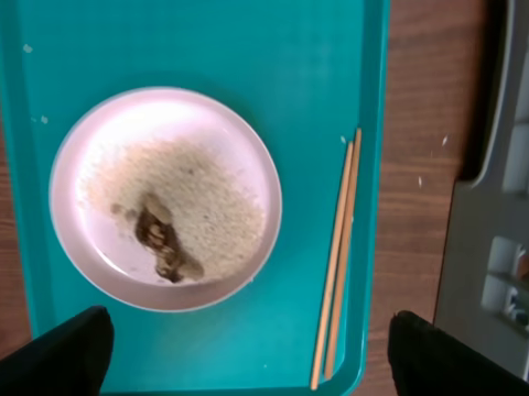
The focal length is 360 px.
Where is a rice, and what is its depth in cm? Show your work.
Location: (166, 168)
Edge pixels: (108, 152), (256, 249)
Size in the image = sqrt((256 - 108)^2 + (249 - 152)^2) = 177 px
Actual size ≈ 14.8 cm
Distance from the camera = focal length * actual size / size in the image = 360 * 14.8 / 177 = 30.1 cm
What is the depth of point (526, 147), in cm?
25.2
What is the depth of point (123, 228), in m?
0.31
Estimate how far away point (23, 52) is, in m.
0.28
